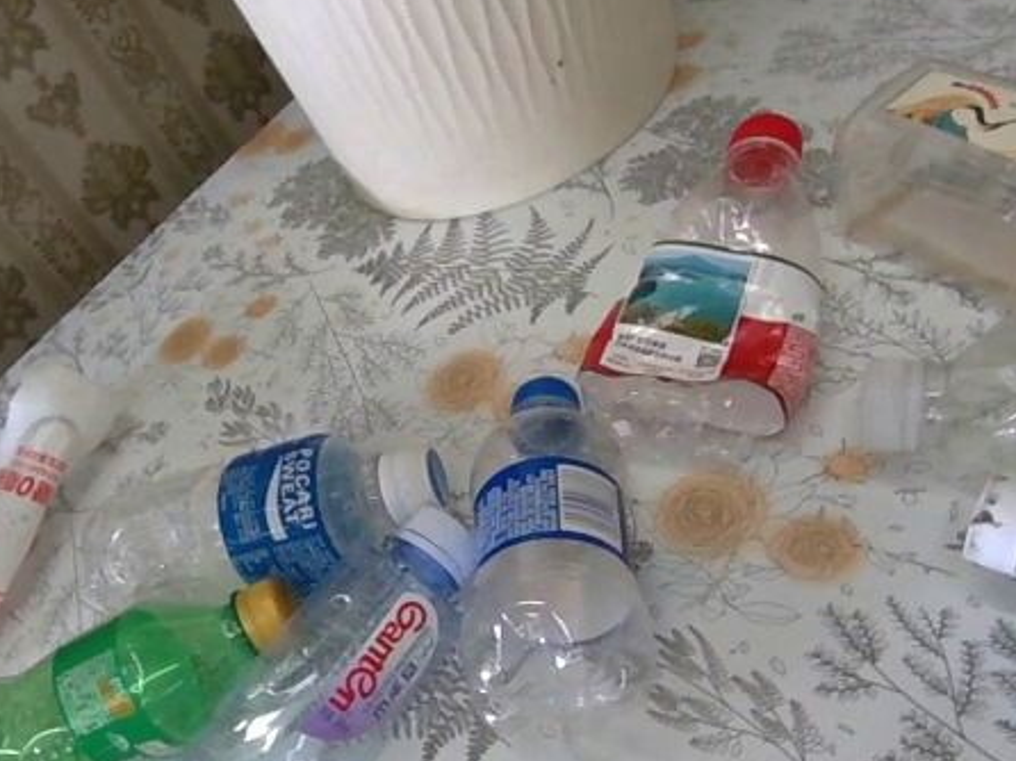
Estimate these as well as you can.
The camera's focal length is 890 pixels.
If this photo were flipped upside down, would the blue-labelled bottle @ x=281, y=511 appear below the white red-labelled bottle @ x=702, y=361?
Answer:
no
After a horizontal flip of the picture, which one should I tell a viewer is the leftmost, the blue-labelled bottle @ x=281, y=511 or the white red-labelled bottle @ x=702, y=361?
Answer:
the white red-labelled bottle
Which edge of the photo, left or right, is the white red-labelled bottle @ x=702, y=361 nearer to?
Answer:
right
